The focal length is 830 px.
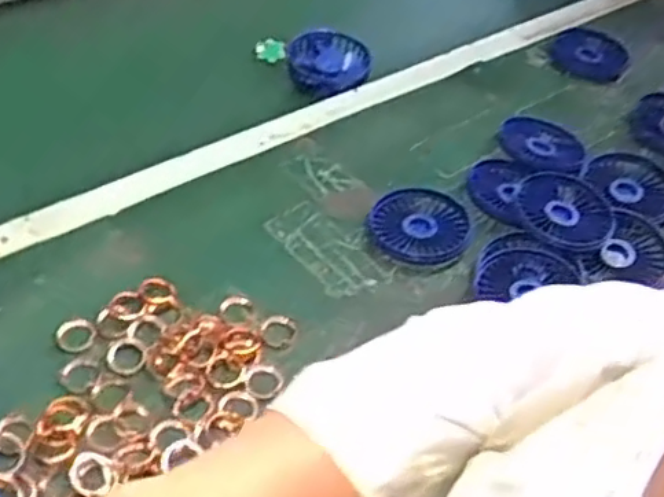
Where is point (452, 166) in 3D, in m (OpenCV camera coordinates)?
(0.115, -0.078, 0.790)

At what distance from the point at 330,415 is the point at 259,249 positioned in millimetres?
291

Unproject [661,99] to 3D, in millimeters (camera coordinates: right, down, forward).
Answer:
(354, -160, 892)

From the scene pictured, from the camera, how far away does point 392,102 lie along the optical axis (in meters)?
0.847

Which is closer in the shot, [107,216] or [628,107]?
[107,216]

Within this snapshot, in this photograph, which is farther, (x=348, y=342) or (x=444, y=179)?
(x=444, y=179)

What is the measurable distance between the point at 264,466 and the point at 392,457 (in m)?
0.071

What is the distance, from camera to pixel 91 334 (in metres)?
0.608

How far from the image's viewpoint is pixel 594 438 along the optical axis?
31.9 cm

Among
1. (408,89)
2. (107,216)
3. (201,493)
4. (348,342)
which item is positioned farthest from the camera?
(408,89)

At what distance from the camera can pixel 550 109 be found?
86.6 cm

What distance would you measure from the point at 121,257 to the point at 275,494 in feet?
1.141

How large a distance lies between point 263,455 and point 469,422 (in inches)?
4.17

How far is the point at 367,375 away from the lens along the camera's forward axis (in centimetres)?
43.3

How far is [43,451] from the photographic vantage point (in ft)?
1.758

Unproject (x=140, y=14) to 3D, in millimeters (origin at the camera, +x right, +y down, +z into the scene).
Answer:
(-265, -325, 1152)

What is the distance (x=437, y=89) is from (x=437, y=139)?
9.4 centimetres

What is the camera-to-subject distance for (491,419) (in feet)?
1.336

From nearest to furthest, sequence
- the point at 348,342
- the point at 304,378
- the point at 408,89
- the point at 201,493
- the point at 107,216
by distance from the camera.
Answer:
the point at 201,493
the point at 304,378
the point at 348,342
the point at 107,216
the point at 408,89

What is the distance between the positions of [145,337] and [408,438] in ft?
0.884

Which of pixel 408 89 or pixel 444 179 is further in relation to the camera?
pixel 408 89

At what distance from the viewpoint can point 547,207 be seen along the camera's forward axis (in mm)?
727

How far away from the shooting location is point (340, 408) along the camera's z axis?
1.376 ft
